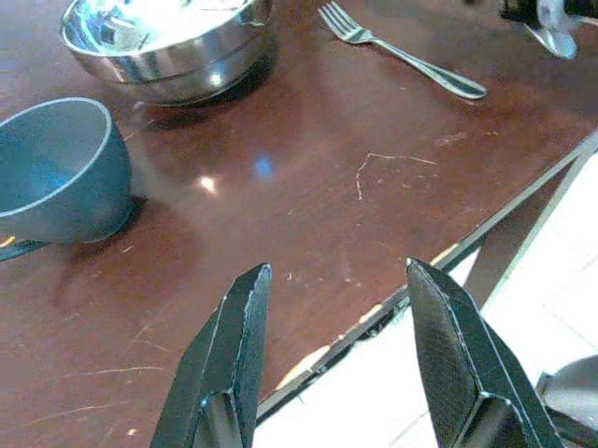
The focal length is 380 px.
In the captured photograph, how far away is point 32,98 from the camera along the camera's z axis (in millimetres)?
372

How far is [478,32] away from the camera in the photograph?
1.032 ft

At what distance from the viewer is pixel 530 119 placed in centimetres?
25.3

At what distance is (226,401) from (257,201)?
0.192 m

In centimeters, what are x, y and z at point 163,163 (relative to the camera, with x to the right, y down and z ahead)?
(-10.6, -4.6, 28.9)

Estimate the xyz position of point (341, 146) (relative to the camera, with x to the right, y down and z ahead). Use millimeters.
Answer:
(28, -55, 268)

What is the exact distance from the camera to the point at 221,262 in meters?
0.229

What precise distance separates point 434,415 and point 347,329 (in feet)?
0.371

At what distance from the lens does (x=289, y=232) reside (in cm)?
23.4

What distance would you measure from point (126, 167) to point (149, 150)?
64mm

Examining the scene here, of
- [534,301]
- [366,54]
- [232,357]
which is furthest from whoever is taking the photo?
[534,301]

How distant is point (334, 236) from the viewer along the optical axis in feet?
0.745

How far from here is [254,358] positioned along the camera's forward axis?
0.278 ft

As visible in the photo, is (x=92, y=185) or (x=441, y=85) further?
(x=441, y=85)

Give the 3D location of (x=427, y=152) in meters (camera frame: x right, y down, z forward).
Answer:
(0.083, -0.048, 0.252)

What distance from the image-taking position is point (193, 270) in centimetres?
22.9

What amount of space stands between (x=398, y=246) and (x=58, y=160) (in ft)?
0.745

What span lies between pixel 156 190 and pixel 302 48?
18.5 centimetres

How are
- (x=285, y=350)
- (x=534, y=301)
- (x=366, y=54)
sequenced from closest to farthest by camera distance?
(x=285, y=350)
(x=366, y=54)
(x=534, y=301)

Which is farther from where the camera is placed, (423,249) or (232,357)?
(423,249)

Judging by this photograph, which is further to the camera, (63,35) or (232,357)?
(63,35)

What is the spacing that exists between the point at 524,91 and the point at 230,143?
0.706 ft

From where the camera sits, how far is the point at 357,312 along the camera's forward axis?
0.652ft
